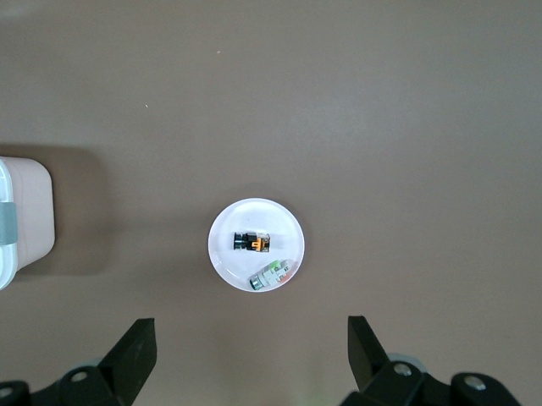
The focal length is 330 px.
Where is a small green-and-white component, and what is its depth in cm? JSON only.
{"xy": [272, 274], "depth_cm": 61.5}
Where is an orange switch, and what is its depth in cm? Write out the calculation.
Location: (253, 242)
Opposite edges: (234, 241), (269, 241)
Size in the image = 269 − 234 = 35 px
Actual size ≈ 6.8 cm
Depth = focal length × actual size ÷ size in the image = 330 × 6.8 ÷ 35 = 64.1 cm
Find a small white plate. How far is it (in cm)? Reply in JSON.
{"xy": [279, 222], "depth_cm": 63.6}
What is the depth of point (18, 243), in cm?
52.8
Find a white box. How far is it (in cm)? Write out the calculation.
Location: (24, 212)
Opposite edges: (27, 158), (27, 265)
Size in the image = 265 − 158 = 107 px
Actual size ≈ 19.2 cm
Depth = focal length × actual size ÷ size in the image = 330 × 19.2 ÷ 107 = 59.2 cm
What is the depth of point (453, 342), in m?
0.662
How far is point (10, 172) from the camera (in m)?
0.519
